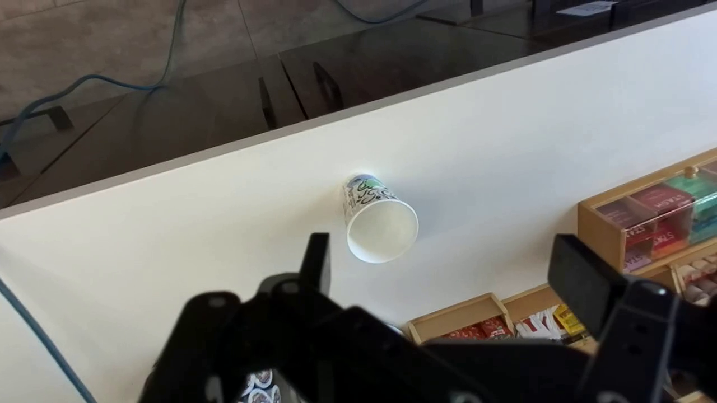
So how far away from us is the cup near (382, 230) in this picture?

About 0.504 m

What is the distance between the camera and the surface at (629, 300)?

About 0.108 m

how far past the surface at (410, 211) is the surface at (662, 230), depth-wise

About 0.177 m

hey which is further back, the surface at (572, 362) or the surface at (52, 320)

The surface at (52, 320)

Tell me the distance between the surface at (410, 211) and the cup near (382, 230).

About 0.045 m

